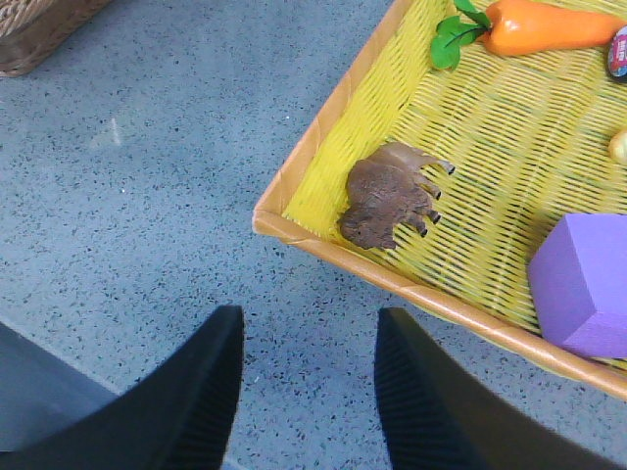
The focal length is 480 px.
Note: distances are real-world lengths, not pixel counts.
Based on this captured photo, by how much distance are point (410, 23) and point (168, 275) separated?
0.238 meters

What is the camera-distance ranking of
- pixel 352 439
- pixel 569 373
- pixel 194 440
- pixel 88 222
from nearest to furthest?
pixel 194 440, pixel 569 373, pixel 352 439, pixel 88 222

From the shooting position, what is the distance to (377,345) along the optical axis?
113mm

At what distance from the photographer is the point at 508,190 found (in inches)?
13.35

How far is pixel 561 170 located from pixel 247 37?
26.9 cm

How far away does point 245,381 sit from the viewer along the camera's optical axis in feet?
0.905

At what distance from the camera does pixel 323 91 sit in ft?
1.271

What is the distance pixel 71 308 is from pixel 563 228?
11.30 inches

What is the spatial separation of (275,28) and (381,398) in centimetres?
37.2

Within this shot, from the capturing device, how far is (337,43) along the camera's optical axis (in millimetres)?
413

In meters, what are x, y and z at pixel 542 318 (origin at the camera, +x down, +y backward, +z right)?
(0.055, -0.283, 0.135)

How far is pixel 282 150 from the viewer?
1.167 feet

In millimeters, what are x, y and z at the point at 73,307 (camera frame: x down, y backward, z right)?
(51, -292, -142)

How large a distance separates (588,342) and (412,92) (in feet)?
0.701

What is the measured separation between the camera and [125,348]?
28.3 cm

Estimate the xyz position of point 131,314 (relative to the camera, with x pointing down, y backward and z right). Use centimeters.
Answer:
(5.5, -29.2, -10.8)

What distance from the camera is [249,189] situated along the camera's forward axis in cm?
33.8

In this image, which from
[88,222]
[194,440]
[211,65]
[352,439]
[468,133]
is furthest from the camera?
[211,65]

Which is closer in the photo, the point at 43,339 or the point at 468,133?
the point at 43,339

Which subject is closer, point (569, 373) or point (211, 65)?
point (569, 373)

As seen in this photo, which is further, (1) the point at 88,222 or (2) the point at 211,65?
(2) the point at 211,65

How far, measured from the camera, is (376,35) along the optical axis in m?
0.308

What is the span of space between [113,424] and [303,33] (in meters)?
0.398
